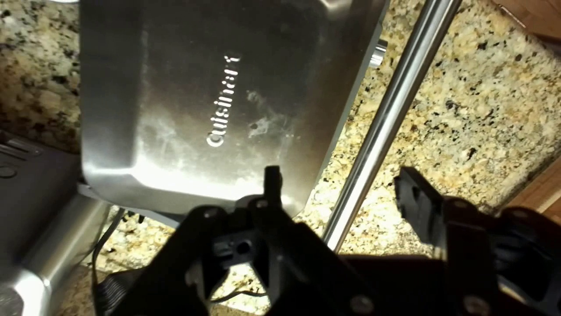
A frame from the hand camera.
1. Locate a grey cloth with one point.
not in frame
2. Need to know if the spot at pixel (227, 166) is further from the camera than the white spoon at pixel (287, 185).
not in the image
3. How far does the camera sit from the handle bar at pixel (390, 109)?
243 mm
